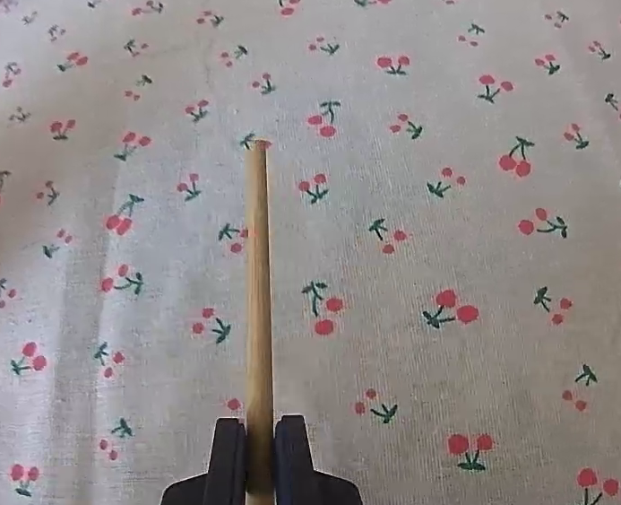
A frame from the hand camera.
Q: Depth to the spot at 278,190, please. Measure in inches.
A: The camera is 7.9 in from the spot at 278,190.
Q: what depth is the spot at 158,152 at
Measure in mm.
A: About 218 mm.
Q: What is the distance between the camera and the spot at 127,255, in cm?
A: The spot at 127,255 sits about 19.8 cm away.
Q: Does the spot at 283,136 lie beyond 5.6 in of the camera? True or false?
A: true
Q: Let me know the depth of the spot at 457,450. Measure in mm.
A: Close to 153 mm.
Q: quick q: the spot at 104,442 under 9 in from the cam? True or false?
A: true
